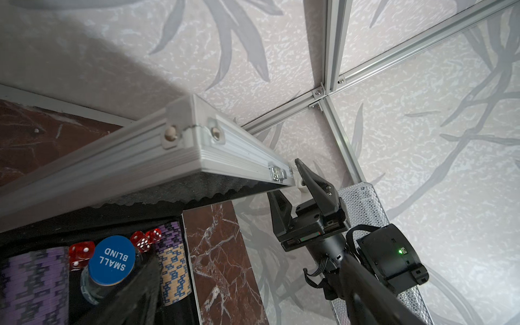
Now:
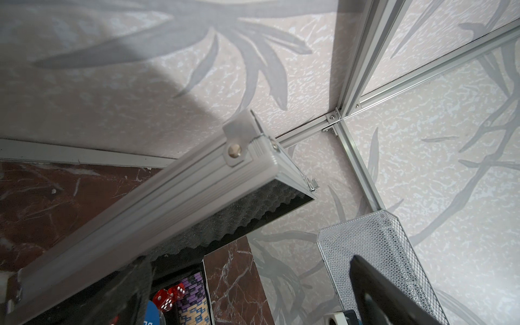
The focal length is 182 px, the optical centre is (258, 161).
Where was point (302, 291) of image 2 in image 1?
[287, 261]
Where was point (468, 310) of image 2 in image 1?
[442, 277]
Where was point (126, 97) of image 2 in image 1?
[102, 48]
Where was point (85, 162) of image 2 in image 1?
[68, 112]
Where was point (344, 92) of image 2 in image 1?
[324, 64]
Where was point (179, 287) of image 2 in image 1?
[155, 231]
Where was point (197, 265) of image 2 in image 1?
[175, 216]
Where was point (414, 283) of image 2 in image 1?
hidden
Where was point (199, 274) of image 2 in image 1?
[176, 223]
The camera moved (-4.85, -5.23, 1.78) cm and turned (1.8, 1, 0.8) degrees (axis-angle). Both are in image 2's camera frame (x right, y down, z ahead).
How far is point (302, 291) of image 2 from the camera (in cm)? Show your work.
Same point in image 1: (287, 261)
Lens distortion: small, but non-square pixels can throw off triangulation
Depth by eye ≈ 53.6 cm
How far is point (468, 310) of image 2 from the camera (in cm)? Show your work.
Same point in image 1: (442, 277)
Lens distortion: small, but non-square pixels can throw off triangulation
Depth by eye ≈ 42.4 cm
